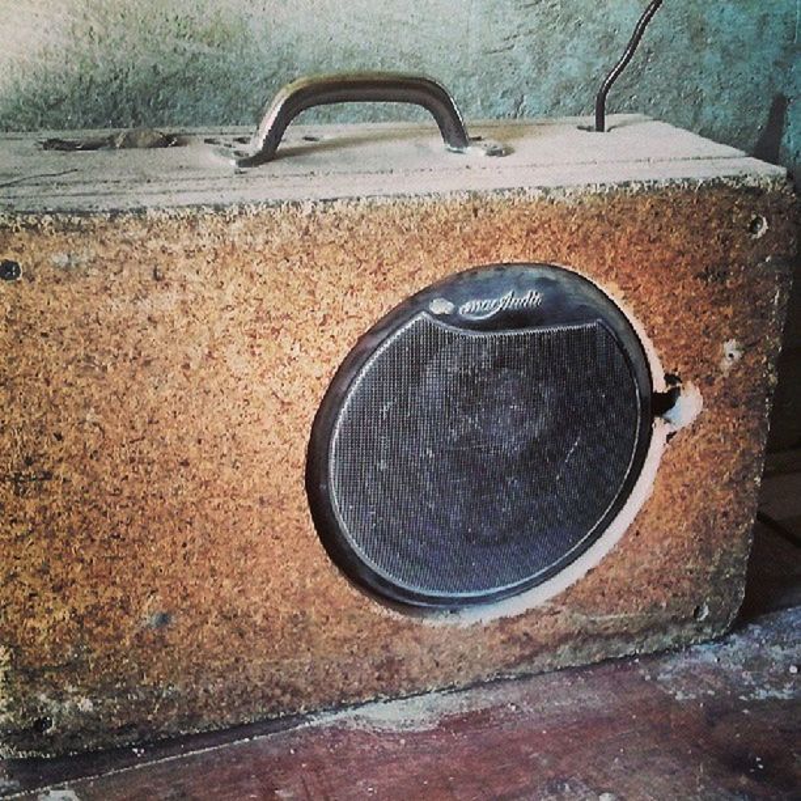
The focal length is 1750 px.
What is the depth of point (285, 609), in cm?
85.3
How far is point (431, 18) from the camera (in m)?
0.98
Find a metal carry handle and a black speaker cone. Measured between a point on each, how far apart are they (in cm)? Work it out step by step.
Metal carry handle: at (360, 93), depth ~ 83.0 cm
Black speaker cone: at (479, 437), depth ~ 84.8 cm
Difference across the image ~ 17.3 cm
Depth difference = 84.8 - 83.0 = 1.8 cm
Distance = sqrt(difference across the image**2 + depth difference**2) = sqrt(17.3**2 + 1.8**2) = 17.4 cm
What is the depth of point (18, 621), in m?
0.81
